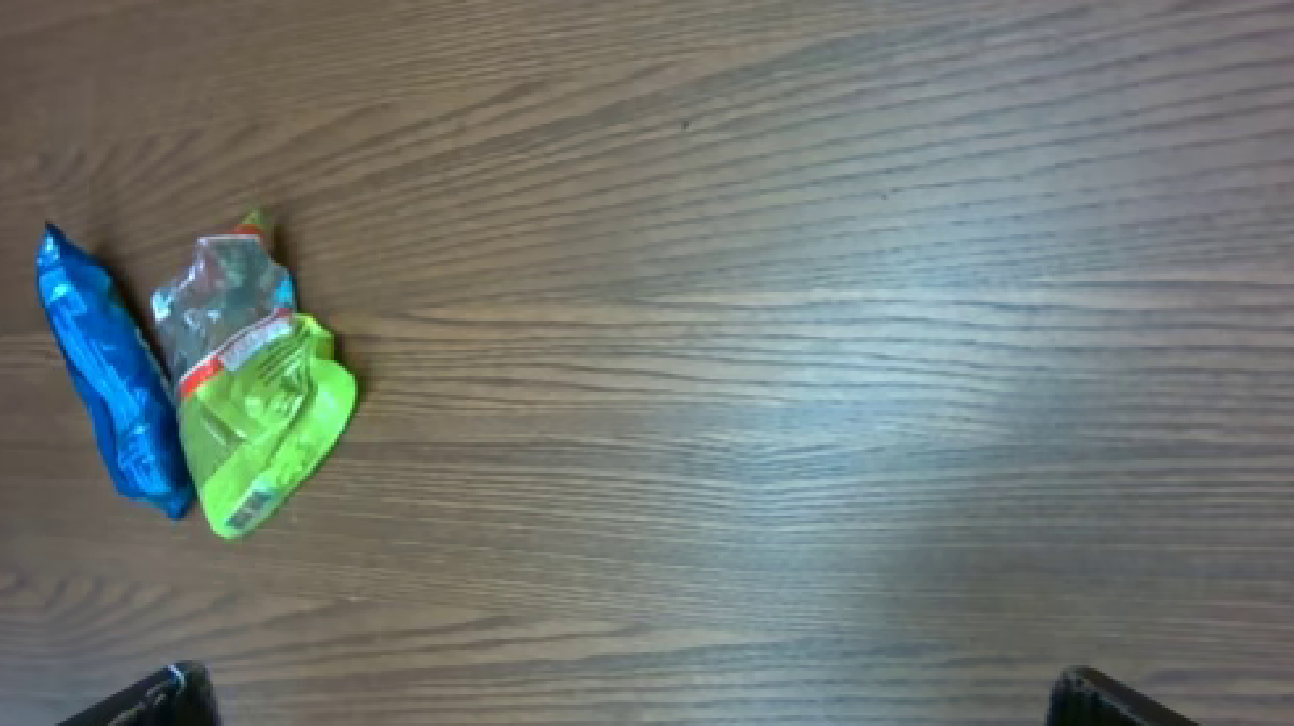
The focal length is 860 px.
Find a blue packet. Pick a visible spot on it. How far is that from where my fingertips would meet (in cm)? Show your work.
Where the fingertips would meet: pixel (624, 711), depth: about 9.5 cm
Blue packet: pixel (117, 374), depth: about 49.7 cm
Ahead = object depth - fingertip depth = 49.7 - 9.5 = 40.2 cm
Right of the fingertips: about -29.8 cm
Down from the fingertips: about -4.8 cm
Total distance = sqrt(ahead^2 + right^2 + down^2) = sqrt(40.2^2 + (-29.8)^2 + (-4.8)^2) = 50.3 cm
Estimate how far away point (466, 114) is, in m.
0.47
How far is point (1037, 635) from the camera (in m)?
0.37
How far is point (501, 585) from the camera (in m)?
0.45
